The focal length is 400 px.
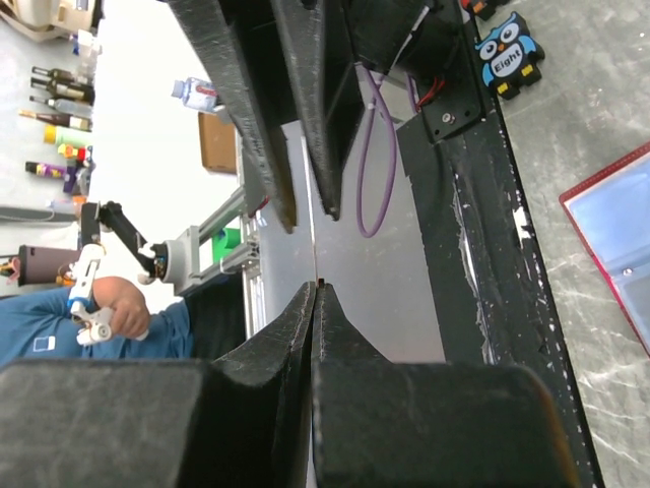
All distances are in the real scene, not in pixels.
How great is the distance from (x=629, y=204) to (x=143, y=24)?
2.823m

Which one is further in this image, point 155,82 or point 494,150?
point 155,82

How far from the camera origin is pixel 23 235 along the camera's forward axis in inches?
80.05

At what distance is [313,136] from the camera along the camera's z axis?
5.61 inches

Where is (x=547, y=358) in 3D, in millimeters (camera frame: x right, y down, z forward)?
(184, 99, 339)

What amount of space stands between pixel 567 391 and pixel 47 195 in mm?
2520

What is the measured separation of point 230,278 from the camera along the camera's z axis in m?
0.891

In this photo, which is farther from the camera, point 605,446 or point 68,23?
point 68,23

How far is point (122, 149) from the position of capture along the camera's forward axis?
2.179 m

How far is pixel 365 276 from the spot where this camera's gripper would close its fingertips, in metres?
0.379

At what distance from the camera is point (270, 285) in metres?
0.728

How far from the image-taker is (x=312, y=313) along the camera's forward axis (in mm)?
116

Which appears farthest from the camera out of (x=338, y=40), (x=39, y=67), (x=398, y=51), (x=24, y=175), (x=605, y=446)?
(x=39, y=67)

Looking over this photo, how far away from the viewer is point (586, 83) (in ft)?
1.095

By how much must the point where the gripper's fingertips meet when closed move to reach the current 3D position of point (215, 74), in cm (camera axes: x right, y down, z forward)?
(-4.0, -8.3, 0.4)

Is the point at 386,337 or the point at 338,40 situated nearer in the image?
the point at 338,40

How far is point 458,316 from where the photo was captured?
1.332ft

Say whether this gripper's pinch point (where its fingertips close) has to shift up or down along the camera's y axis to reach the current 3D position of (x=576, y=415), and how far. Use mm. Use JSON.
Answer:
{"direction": "down", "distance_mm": 121}

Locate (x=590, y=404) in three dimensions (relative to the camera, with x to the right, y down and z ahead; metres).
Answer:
(0.204, 0.128, 0.311)

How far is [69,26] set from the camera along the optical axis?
7.568 feet

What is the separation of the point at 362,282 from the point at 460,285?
5.98 inches

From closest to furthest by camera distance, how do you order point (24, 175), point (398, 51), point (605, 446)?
point (605, 446) < point (398, 51) < point (24, 175)

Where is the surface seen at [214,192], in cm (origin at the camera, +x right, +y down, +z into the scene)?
(-70.7, -29.7, 239.5)

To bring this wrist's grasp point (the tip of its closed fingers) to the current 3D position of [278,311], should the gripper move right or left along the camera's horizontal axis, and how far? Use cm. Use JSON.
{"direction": "left", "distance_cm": 8.8}

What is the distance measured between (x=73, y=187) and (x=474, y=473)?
261.7 centimetres

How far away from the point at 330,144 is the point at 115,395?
12.4cm

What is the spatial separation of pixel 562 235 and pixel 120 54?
2662 mm
